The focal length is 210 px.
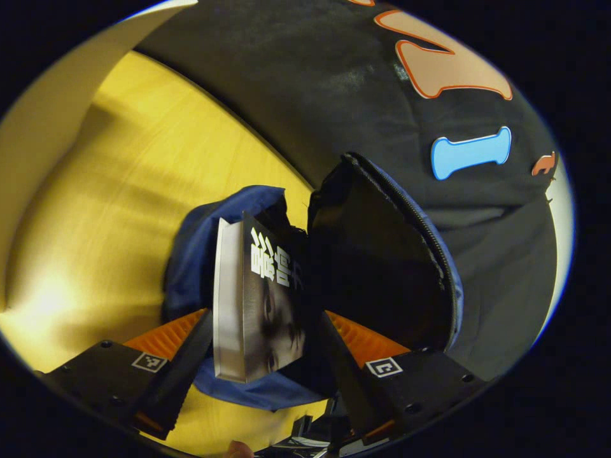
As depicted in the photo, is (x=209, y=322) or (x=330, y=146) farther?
(x=330, y=146)

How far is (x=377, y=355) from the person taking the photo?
0.084 metres

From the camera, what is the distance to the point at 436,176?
12.65 inches

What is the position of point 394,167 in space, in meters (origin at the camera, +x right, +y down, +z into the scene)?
(0.171, -0.129, 0.343)

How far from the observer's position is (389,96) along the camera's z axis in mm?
242

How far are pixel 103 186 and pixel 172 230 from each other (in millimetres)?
86

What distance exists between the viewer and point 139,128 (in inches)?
5.19

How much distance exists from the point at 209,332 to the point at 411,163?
0.404 m

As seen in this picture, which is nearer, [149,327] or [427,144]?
[149,327]

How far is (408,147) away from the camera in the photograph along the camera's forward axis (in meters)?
0.308

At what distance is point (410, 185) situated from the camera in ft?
1.159

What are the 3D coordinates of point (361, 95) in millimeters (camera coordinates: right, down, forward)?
(101, -240, 253)

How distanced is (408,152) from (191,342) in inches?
16.23

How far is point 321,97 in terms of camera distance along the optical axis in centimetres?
26.6

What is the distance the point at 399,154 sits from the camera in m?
0.323

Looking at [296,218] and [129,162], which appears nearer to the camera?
[129,162]

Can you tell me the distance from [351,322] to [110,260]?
0.192m
